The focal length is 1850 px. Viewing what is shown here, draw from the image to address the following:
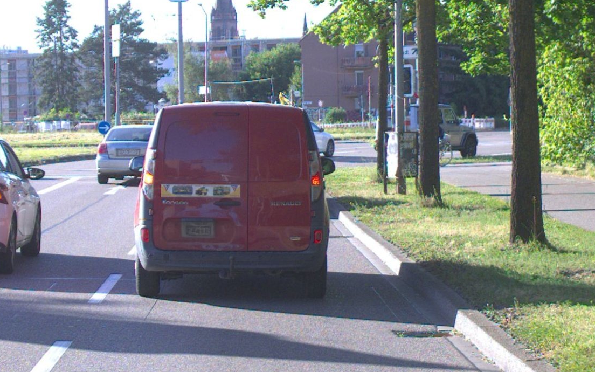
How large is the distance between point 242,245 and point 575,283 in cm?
343

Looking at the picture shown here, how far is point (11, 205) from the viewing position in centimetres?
1838

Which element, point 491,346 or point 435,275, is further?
point 435,275

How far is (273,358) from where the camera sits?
12.7 metres

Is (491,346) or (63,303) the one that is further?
(63,303)

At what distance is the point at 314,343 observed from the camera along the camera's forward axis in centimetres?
1368

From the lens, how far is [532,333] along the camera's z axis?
502 inches

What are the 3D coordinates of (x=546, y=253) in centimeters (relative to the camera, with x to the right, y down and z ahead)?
(269, 73, 2004)

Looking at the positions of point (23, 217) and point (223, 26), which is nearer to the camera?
point (23, 217)

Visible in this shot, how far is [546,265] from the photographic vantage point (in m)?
18.9

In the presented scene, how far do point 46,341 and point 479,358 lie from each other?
10.4 ft

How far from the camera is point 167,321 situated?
15.1 meters

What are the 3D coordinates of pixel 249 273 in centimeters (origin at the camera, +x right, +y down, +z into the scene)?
(-42, 75, 1584)

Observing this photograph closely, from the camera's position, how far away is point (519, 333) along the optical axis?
13.0m

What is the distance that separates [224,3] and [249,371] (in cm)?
4461

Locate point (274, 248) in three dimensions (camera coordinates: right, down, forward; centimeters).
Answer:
(-20, 54, 1588)

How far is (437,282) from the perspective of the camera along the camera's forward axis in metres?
17.5

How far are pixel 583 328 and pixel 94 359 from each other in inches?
134

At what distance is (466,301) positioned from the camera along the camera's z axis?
609 inches

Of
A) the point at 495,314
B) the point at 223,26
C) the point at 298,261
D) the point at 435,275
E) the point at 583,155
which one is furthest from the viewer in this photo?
the point at 223,26

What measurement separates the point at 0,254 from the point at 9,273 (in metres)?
0.36

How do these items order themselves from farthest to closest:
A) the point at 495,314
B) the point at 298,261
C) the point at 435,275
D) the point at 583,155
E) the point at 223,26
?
1. the point at 223,26
2. the point at 583,155
3. the point at 435,275
4. the point at 298,261
5. the point at 495,314

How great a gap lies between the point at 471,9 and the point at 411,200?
3.58 m
